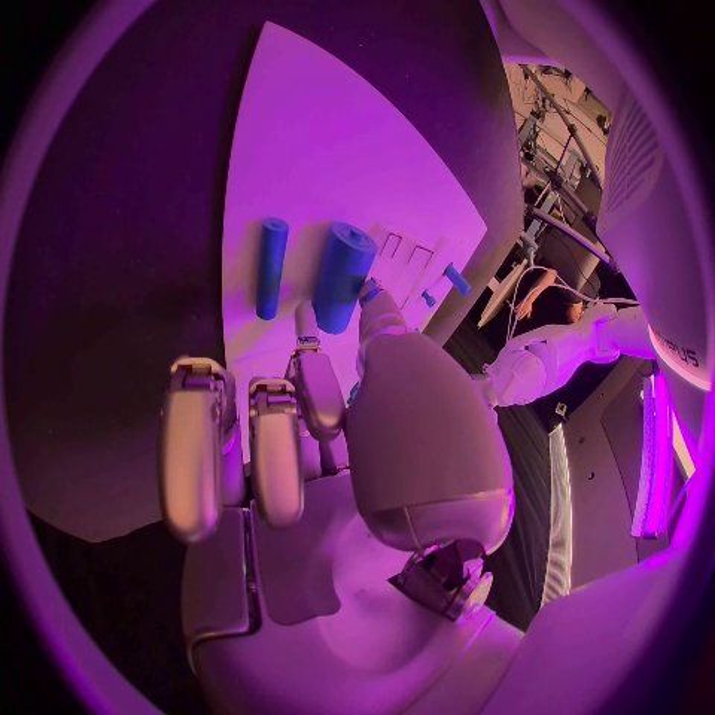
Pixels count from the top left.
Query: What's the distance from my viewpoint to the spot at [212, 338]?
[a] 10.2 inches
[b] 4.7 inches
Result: b
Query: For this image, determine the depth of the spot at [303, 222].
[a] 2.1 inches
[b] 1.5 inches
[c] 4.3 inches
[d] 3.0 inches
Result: c
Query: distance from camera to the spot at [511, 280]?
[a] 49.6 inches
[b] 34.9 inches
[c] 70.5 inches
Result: a
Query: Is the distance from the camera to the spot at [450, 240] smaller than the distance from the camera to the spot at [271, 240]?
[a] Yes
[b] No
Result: b
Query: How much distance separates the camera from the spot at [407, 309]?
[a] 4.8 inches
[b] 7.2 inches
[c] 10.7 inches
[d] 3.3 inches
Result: c
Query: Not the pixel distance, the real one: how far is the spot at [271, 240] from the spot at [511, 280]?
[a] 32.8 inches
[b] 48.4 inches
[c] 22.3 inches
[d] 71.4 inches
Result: d
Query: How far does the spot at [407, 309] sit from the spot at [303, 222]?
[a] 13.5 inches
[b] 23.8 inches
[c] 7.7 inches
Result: c
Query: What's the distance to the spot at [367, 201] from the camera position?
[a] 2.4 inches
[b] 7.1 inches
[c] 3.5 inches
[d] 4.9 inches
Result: d
